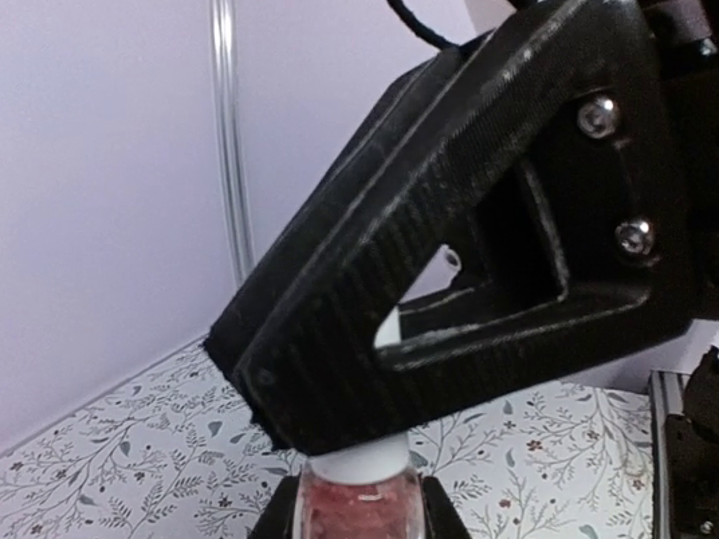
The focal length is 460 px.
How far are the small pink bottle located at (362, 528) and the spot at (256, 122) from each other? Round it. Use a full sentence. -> Taking depth into account, the small pink bottle located at (362, 528) and the spot at (256, 122) are 78 cm apart.
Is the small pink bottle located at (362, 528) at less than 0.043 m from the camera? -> no
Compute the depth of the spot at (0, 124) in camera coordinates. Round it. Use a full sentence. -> In camera coordinates, the spot at (0, 124) has a depth of 43 cm.
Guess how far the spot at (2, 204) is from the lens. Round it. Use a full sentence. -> The range from the camera to the spot at (2, 204) is 45 cm.
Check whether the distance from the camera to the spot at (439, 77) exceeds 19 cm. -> no
